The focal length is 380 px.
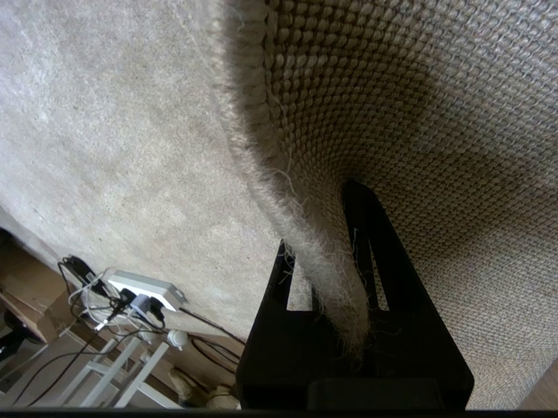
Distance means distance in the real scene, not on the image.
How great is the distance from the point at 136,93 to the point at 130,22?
0.077 metres

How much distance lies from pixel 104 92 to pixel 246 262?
26.8 cm

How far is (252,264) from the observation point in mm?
524

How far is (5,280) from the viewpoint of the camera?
3.753 ft

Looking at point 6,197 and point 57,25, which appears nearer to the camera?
point 57,25

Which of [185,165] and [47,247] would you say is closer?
[185,165]

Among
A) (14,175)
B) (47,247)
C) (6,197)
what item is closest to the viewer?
(14,175)

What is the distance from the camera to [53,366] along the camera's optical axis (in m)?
1.662

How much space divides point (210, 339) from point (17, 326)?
3.078 ft

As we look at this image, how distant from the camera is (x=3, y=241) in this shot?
111.1 cm

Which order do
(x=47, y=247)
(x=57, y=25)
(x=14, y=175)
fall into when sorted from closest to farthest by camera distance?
(x=57, y=25) → (x=14, y=175) → (x=47, y=247)

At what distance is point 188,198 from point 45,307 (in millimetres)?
942

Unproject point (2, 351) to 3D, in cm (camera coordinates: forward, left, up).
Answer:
(142.9, 101.0, -52.3)

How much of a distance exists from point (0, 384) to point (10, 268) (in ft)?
2.173

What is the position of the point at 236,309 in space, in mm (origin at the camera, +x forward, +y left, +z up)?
(680, 75, -180)

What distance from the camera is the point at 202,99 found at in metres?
0.340

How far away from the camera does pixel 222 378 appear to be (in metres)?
1.210

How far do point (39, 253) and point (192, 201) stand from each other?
2.893 feet

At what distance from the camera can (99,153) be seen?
0.512 meters

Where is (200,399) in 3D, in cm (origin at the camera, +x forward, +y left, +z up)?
(137.8, 28.3, -69.2)

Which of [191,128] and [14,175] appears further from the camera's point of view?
[14,175]

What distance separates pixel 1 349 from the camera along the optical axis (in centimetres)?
142.8

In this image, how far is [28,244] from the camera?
3.638 feet
